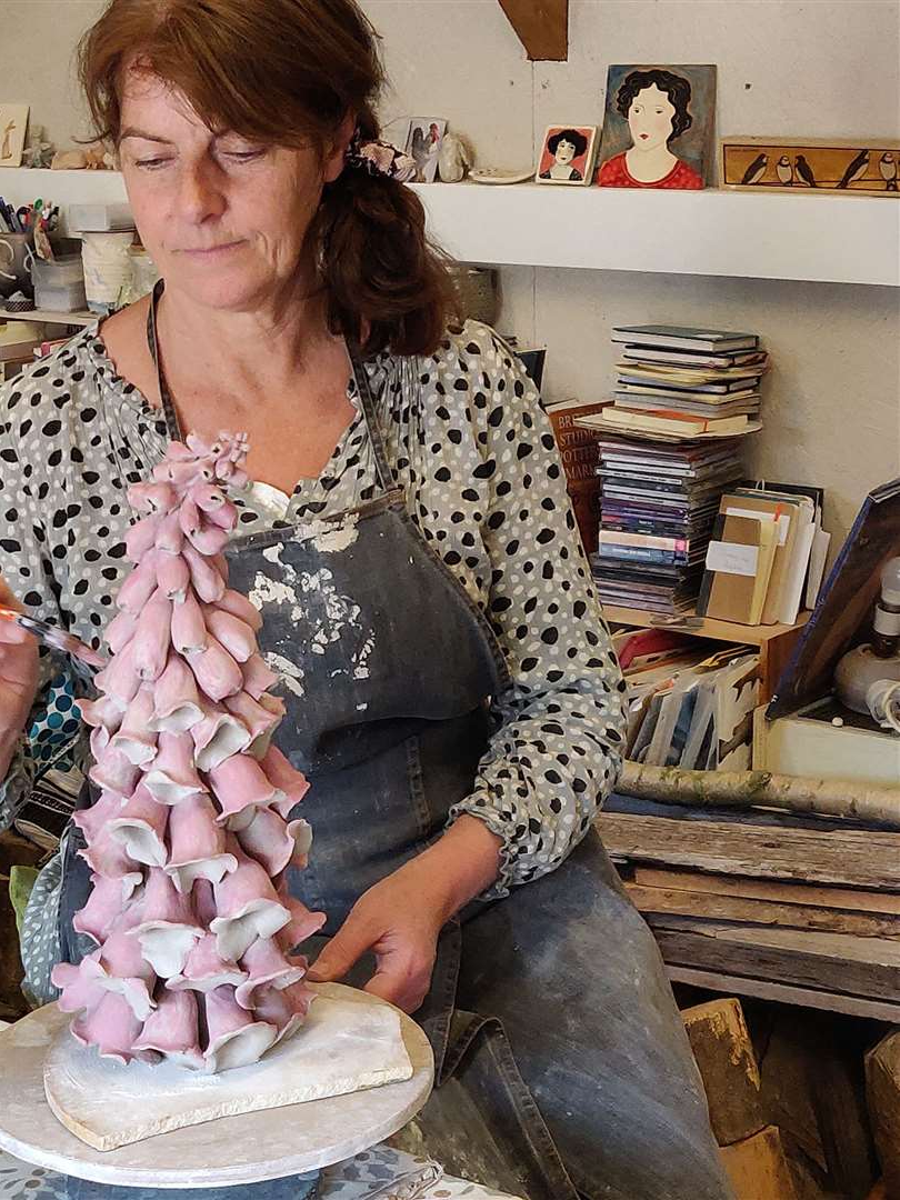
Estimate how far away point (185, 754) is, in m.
1.042
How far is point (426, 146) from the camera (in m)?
2.812
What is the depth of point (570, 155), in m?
2.660
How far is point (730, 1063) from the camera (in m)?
2.234
